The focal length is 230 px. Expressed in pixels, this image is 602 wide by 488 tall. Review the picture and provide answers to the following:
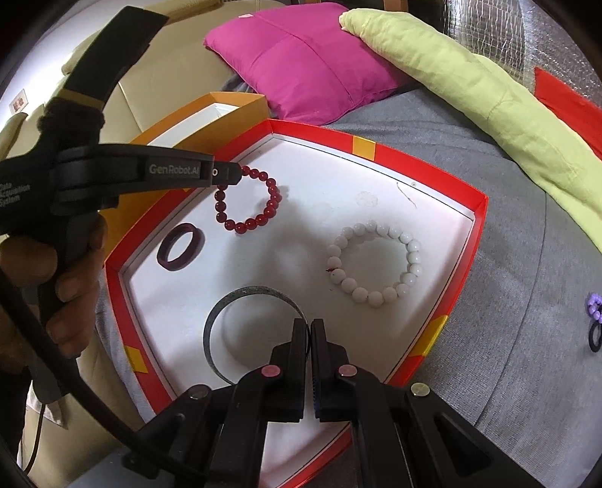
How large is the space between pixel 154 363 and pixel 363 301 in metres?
0.156

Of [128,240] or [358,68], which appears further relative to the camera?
[358,68]

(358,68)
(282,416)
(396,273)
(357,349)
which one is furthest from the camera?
(358,68)

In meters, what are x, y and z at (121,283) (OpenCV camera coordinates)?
(-0.188, 0.036, 0.187)

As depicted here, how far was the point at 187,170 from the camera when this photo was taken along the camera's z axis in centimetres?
8.3

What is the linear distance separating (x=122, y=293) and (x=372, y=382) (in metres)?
0.227

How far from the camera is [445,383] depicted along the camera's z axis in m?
0.099

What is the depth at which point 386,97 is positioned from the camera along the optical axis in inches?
12.77

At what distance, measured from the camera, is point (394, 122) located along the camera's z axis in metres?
0.284

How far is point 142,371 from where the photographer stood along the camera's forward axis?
0.111 metres

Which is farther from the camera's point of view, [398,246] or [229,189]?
[229,189]

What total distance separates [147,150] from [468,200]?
0.677 ft

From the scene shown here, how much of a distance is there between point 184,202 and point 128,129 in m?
0.302

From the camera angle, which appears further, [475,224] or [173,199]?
[173,199]

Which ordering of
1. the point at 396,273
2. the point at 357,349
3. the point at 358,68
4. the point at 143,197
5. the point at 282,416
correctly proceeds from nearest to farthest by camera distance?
the point at 282,416, the point at 357,349, the point at 396,273, the point at 143,197, the point at 358,68

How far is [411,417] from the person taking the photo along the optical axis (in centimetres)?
5.2

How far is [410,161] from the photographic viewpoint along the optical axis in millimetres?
173

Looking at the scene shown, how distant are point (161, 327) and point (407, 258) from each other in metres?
0.191

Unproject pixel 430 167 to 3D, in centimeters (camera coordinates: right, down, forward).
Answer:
(10.4, -6.5, 16.2)

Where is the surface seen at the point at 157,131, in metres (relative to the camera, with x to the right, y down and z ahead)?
(-0.266, -0.217, 0.337)

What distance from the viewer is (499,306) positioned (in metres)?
0.120

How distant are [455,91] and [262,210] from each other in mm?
303

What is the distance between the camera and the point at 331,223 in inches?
6.86
